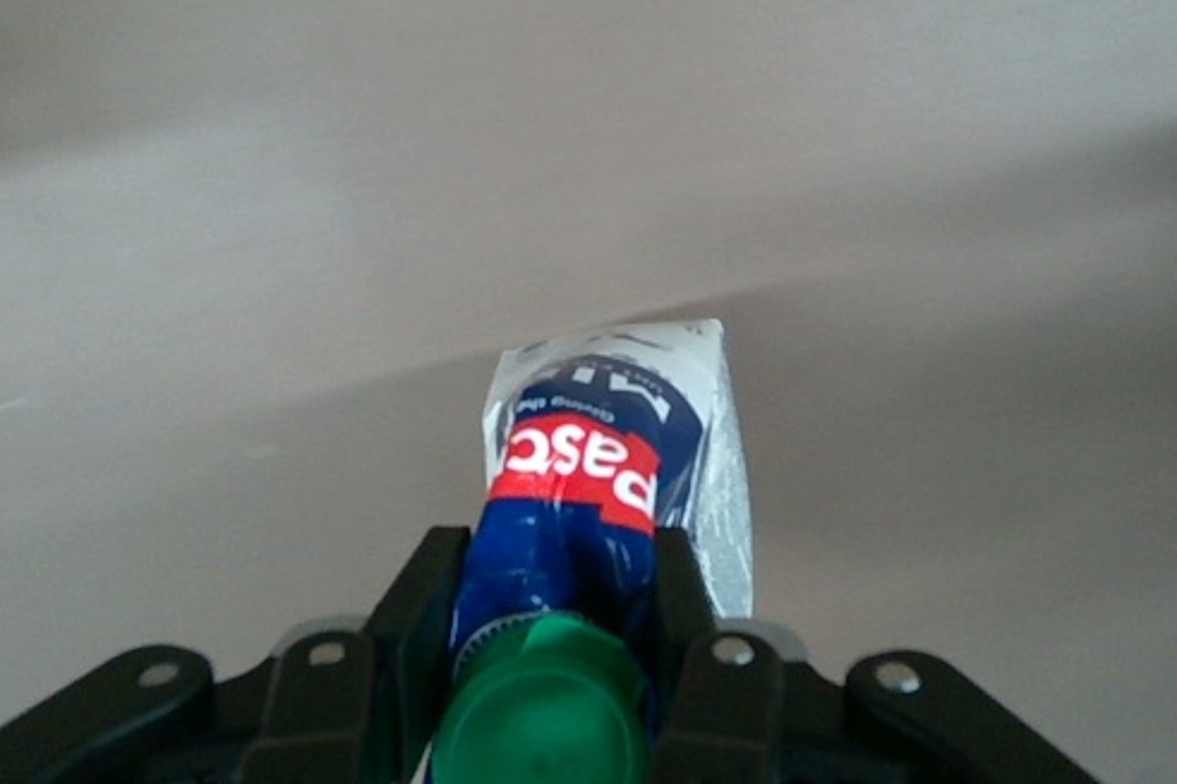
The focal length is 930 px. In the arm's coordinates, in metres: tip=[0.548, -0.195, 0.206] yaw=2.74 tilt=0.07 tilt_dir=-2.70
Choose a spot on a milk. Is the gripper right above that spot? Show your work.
Milk: pixel (619, 461)
Going straight down, the gripper lands at: (553, 615)
Gap right in the image ≈ 0.012 m
Gap up in the image ≈ 0.025 m
Image right, in the arm's axes = (cos(yaw), sin(yaw)) = (cos(2.74), sin(2.74)) = (-0.920, 0.391)
Image up, in the arm's axes = (-sin(yaw), cos(yaw)) = (-0.391, -0.920)
Move = gap right · image right + gap up · image up = 0.012 · (-0.920, 0.391) + 0.025 · (-0.391, -0.920) = (-0.021, -0.018) m
Target = tip + move = (0.548, -0.195) + (-0.021, -0.018) = (0.527, -0.213) m
Length of the move = √((-0.021)² + (-0.018)²) = 0.028 m
Lined up (within 0.02 m)? 0.028 ≥ 0.02, so no
